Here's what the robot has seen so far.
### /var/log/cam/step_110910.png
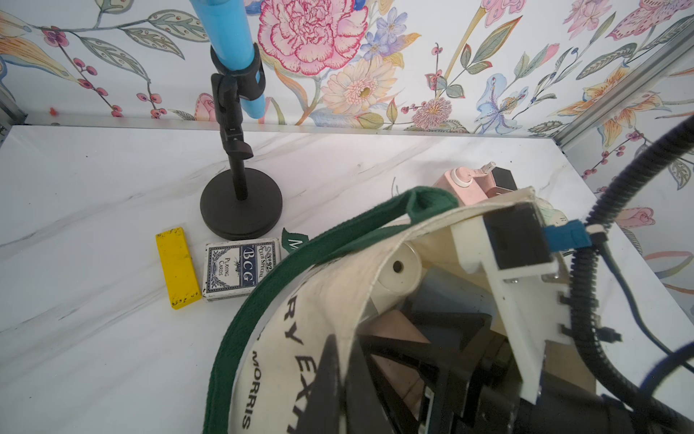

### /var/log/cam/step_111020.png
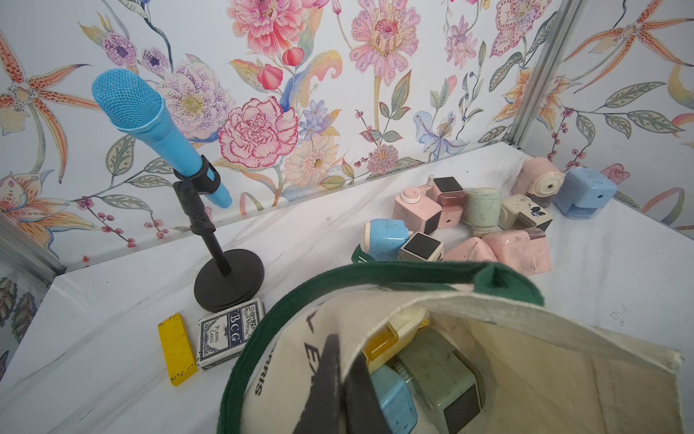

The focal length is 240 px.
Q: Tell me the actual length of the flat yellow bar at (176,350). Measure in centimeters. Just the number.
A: 9.0
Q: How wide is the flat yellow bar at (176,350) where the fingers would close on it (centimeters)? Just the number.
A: 3.7
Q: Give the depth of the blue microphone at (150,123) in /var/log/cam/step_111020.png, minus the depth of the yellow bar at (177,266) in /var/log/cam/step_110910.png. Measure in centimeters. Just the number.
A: -6.4
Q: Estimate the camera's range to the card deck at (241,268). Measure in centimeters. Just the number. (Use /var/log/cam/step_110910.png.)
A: 30.2
